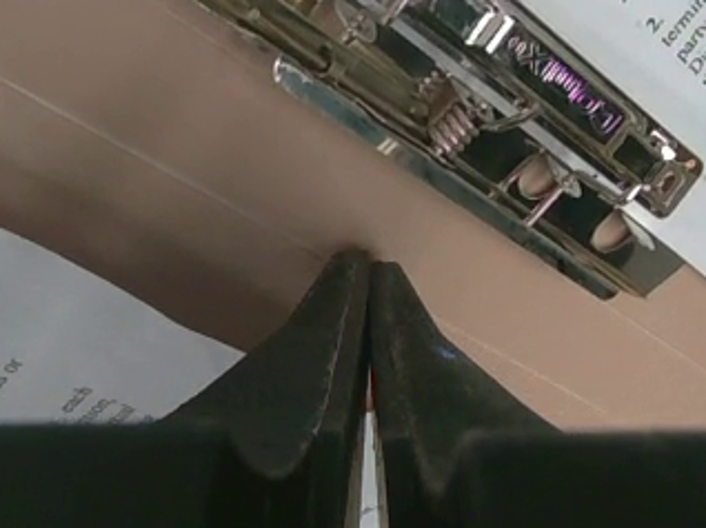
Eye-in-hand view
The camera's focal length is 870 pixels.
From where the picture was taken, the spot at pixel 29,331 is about 14.4 centimetres away.
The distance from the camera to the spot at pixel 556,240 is 15.0 centimetres.
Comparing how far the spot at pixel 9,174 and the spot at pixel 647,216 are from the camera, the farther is the spot at pixel 647,216.
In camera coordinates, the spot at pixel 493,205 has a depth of 14.3 centimetres.
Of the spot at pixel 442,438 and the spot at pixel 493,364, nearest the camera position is the spot at pixel 442,438.
